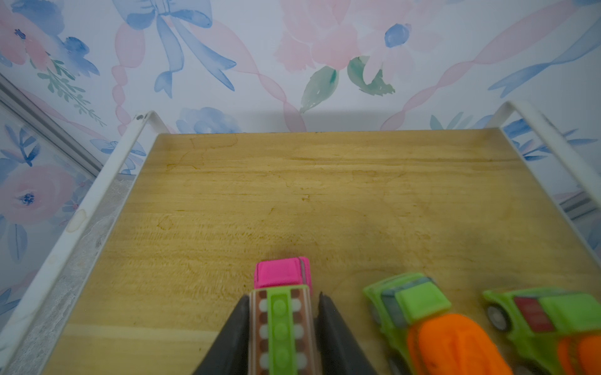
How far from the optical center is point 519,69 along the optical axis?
0.291 meters

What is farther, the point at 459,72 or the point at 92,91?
the point at 92,91

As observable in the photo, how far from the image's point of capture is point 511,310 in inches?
3.69

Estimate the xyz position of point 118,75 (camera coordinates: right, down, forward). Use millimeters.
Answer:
(-300, -190, 384)

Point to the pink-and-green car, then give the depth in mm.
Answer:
[281, 276], 86 mm

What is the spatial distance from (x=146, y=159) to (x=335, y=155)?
155 millimetres

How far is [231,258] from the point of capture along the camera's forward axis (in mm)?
128

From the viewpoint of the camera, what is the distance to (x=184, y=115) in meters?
0.436

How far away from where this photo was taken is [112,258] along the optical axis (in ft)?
0.434

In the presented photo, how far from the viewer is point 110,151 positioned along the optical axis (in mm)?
570

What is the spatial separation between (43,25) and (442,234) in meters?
0.579

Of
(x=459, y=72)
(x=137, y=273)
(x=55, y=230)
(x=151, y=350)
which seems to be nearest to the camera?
(x=151, y=350)

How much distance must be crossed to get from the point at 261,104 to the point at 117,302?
1.131 ft

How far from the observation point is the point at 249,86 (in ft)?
1.207

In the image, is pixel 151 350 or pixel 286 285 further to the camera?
pixel 151 350

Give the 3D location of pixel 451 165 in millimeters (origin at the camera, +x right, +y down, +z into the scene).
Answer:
(123, -14, 154)

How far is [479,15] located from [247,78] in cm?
31.7

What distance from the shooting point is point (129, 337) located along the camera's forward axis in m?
0.109
